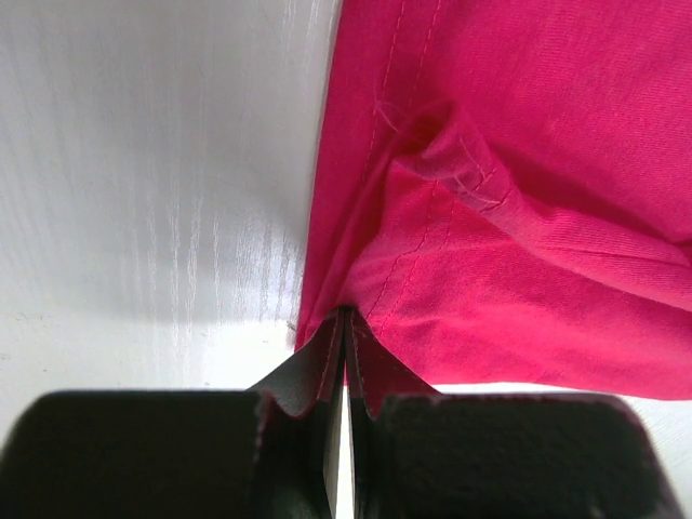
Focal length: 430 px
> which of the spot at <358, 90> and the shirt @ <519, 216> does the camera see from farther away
shirt @ <519, 216>
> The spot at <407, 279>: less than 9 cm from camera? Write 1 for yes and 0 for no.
0
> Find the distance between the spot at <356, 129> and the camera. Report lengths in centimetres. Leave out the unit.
10.4
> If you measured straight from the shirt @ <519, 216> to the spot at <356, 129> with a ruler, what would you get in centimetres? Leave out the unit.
5.3
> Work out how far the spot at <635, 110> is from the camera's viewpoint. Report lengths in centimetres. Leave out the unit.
10.5
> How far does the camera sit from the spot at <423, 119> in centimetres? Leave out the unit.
10.4
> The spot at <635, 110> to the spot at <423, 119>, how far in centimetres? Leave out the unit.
5.6
